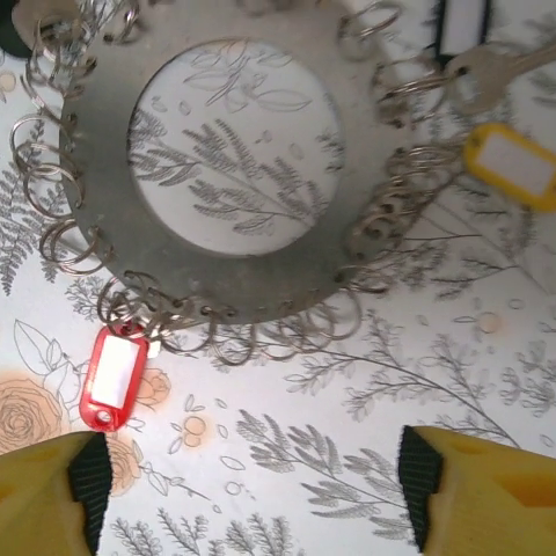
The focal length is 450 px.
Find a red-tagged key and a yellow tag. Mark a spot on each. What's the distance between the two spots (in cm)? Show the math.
Red-tagged key: at (118, 358), depth ≈ 18.6 cm
Yellow tag: at (502, 156), depth ≈ 18.0 cm
Difference across the image ≈ 17.5 cm
Depth difference = 18.6 - 18.0 = 0.6 cm
Straight-line distance = √(difference across the image² + depth difference²) = √(17.5² + 0.6²) = 17.5 cm
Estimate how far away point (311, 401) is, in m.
0.19
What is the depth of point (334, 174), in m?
0.18
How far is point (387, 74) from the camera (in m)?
0.18
